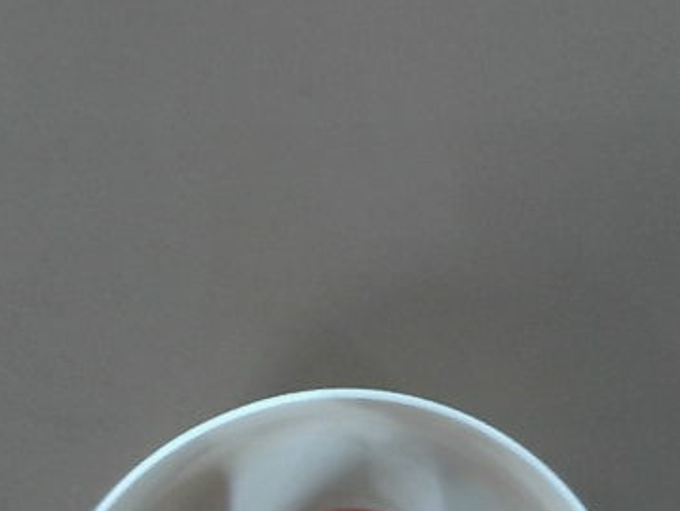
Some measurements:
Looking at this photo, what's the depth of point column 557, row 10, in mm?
~235mm
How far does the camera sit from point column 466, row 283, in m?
~0.230m
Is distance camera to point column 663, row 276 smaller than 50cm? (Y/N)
Y
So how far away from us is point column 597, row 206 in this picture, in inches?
~9.1in
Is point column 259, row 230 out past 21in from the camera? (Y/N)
N
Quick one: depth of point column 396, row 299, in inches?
~9.0in
